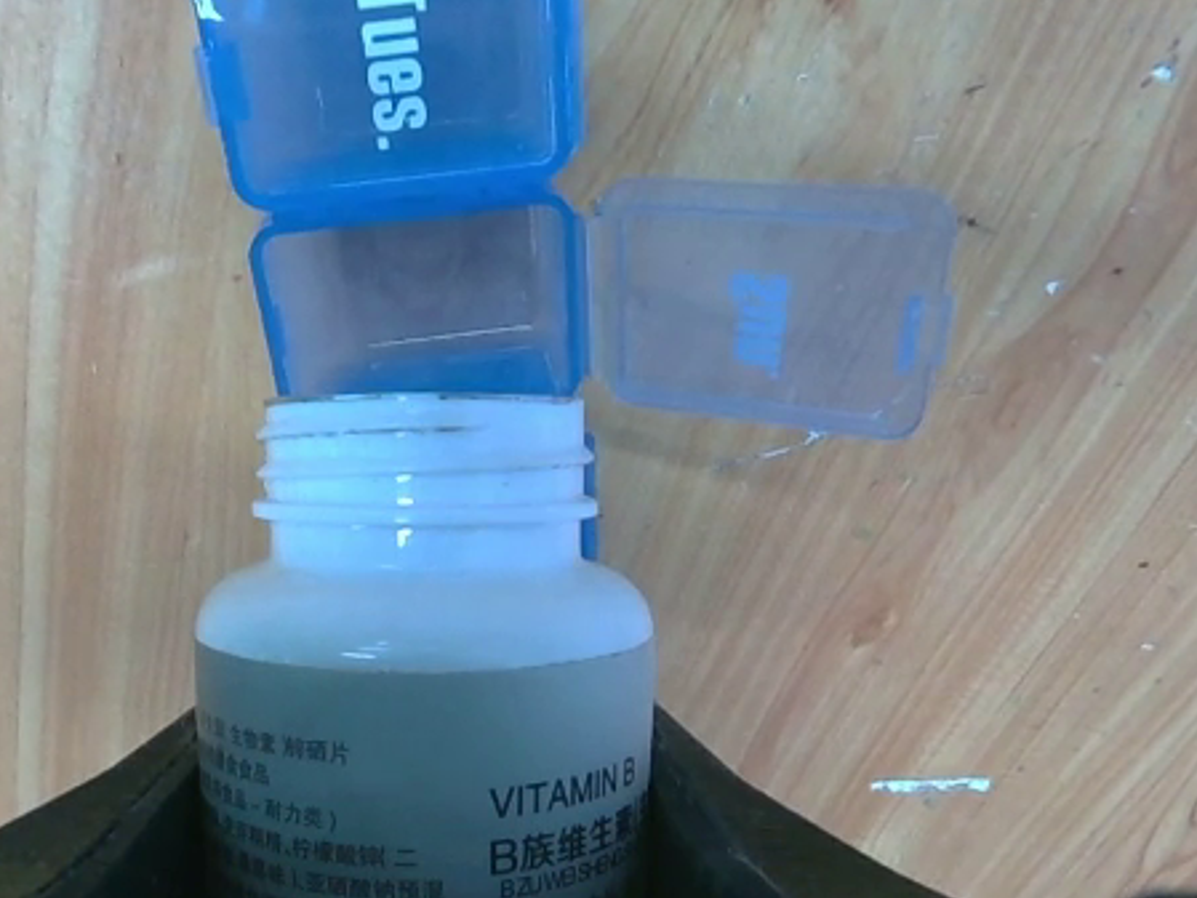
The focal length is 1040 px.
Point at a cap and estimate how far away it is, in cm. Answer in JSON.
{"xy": [745, 302], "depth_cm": 11.8}
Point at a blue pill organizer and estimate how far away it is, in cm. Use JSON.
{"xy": [390, 89], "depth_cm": 11.0}
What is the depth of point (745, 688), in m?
0.193
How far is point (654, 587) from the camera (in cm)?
17.8
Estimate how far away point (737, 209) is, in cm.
11.3
